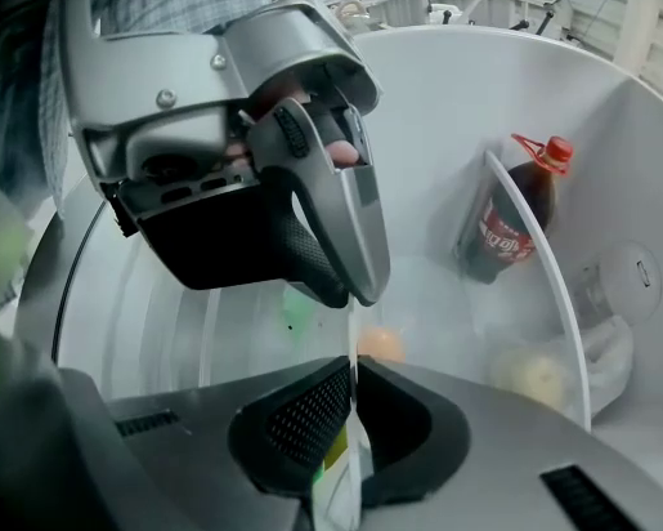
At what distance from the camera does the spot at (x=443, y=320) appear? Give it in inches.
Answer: 14.4 in
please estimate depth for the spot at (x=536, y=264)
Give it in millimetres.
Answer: 292 mm
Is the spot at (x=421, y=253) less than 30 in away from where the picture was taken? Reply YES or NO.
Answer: YES
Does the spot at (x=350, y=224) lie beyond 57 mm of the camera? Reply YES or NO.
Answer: YES
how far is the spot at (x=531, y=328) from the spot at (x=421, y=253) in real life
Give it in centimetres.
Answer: 29.6 cm
